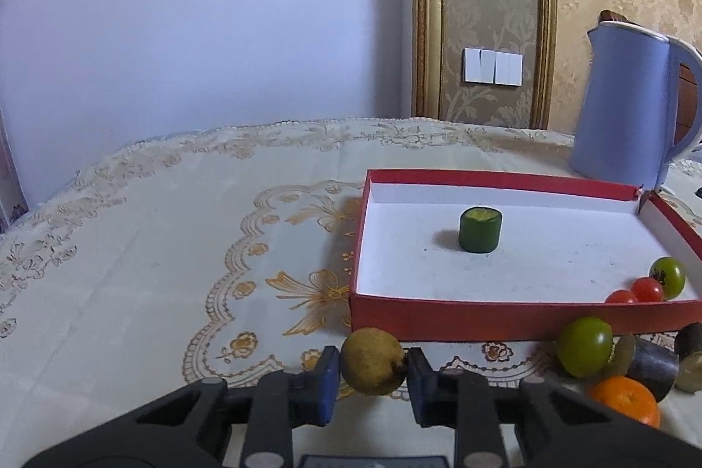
The green tomato at (668,274) from the red tray at (535,321), distance?
About 137 millimeters.
Let's figure out how wide the green cylinder is.
About 33 millimeters.
Between the brownish-yellow fruit and the green tomato, which is at greater depth?
The green tomato.
If I'm looking through this camera, how far away is the red tray?
About 201 millimeters.
i need the depth for the green cylinder
About 274 millimeters.
